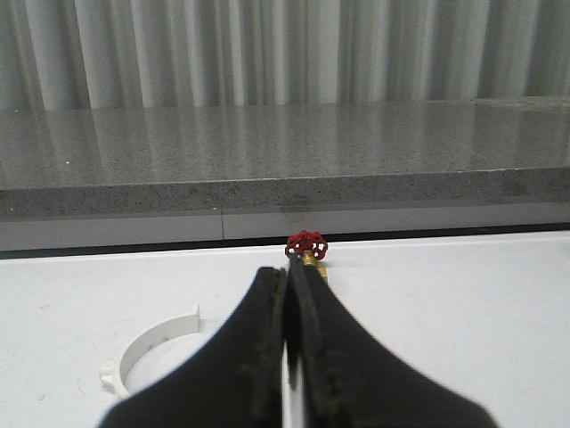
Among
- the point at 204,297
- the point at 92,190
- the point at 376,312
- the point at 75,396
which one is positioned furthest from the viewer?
the point at 92,190

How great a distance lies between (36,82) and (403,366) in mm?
1239

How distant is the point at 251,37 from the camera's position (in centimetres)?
103.6

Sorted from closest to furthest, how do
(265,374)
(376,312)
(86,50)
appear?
(265,374) < (376,312) < (86,50)

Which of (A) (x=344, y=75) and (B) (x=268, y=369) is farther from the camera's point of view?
(A) (x=344, y=75)

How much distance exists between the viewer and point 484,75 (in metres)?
1.11

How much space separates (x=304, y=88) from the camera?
1102 millimetres

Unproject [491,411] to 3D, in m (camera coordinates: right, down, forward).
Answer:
(0.152, 0.161, 0.326)

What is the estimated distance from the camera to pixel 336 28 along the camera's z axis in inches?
40.42

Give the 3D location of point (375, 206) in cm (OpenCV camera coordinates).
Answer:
(12.1, 1.6, 58.8)

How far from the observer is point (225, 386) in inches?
2.52

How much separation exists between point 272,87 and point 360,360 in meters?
1.05

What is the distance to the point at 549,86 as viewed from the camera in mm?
1152

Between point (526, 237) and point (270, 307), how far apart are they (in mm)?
596

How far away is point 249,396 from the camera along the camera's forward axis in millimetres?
61

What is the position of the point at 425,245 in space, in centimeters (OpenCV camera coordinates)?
(18.5, 6.8, 58.2)

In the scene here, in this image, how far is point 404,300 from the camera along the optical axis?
0.47m

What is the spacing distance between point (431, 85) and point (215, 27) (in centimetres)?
55.5

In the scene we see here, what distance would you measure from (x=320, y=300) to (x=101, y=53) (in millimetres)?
1110

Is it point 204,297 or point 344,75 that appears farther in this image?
point 344,75

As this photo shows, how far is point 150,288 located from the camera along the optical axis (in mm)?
509

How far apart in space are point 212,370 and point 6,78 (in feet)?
4.07

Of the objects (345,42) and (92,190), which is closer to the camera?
(92,190)
